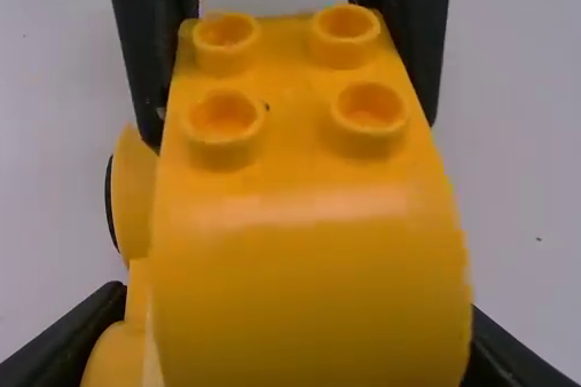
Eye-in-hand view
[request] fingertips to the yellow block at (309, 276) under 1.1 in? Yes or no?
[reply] No.
